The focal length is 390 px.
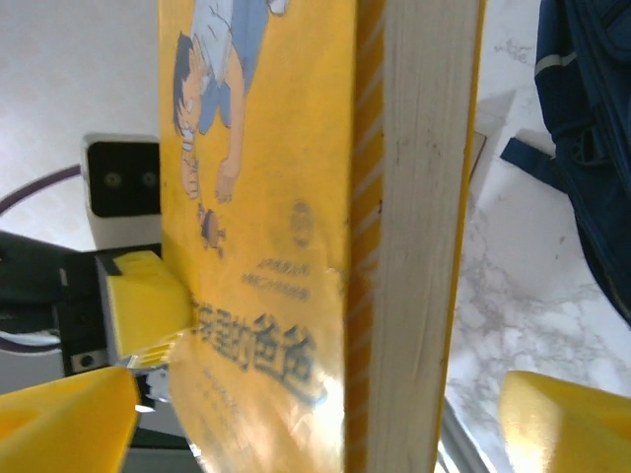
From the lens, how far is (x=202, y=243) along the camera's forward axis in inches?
5.23

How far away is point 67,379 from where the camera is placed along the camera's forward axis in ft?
0.266

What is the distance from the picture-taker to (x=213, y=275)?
0.412 ft

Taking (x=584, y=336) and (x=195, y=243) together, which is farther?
(x=584, y=336)

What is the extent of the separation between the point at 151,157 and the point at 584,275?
0.335m

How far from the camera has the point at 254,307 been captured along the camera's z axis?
0.101 meters

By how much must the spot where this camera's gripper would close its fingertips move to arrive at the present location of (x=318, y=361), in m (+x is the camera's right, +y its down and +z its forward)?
(0.000, -0.012, -0.016)

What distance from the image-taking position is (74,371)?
194mm

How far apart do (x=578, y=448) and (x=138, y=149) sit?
0.698 ft

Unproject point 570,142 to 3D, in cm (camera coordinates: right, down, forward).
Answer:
(20.0, -7.6, 30.1)

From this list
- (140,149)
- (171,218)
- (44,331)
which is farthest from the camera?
(44,331)

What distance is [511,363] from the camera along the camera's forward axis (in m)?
0.362

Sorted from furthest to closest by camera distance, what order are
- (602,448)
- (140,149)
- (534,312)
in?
(534,312), (140,149), (602,448)

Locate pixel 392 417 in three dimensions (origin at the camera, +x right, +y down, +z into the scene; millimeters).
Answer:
(15, 35, 76)

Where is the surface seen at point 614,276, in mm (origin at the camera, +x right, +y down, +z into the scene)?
(211, 26, 271)

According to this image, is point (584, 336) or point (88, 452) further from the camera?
point (584, 336)

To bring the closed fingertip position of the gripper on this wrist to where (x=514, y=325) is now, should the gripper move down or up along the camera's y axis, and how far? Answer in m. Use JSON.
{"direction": "down", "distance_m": 0.046}

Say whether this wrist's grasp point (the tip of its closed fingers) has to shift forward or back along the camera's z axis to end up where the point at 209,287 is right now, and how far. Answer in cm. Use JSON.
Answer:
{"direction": "forward", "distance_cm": 3.6}

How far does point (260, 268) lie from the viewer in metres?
0.096

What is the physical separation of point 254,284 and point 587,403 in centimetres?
7.5

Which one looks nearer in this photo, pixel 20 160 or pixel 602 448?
pixel 602 448

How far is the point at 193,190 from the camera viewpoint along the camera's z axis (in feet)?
0.443

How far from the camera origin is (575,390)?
0.078 metres

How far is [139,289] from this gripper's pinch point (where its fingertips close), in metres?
0.087

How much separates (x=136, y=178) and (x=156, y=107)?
1.527ft

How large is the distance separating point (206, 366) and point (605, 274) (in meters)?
0.289

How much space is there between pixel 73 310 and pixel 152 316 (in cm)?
7.9
